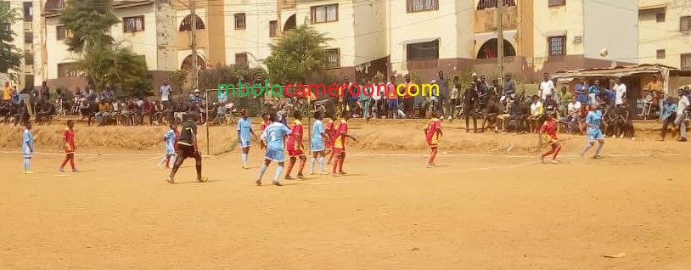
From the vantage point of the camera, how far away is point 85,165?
28766 millimetres

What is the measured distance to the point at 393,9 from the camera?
147ft

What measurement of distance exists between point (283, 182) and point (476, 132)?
37.1ft

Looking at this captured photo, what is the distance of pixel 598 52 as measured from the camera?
41094 millimetres

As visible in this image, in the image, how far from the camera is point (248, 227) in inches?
463

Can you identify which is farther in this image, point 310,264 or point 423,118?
point 423,118

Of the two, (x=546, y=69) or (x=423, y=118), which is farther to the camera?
(x=546, y=69)

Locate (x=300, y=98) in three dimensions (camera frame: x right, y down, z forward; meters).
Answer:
(-1.92, -1.52, 34.66)

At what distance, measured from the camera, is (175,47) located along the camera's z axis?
5238cm

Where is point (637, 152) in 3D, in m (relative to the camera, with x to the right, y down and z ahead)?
(8.45, 0.50, 23.80)

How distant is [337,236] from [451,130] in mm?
18723

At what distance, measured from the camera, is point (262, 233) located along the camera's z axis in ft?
36.7

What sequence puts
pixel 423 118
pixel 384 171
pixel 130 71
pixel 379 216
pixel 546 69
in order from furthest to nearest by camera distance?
pixel 130 71
pixel 546 69
pixel 423 118
pixel 384 171
pixel 379 216

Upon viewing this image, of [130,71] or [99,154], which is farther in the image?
[130,71]

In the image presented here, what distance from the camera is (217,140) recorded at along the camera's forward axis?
32.0 m

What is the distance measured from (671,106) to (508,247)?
1731 centimetres

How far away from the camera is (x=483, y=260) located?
9.30 m

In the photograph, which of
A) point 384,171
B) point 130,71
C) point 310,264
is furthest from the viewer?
point 130,71

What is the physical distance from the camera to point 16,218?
42.8 ft

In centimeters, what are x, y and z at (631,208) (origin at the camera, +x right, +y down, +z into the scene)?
(456, 117, 1310)

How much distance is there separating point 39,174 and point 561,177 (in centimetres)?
1496

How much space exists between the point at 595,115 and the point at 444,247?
13.3 m

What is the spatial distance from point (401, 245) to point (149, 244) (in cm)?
320
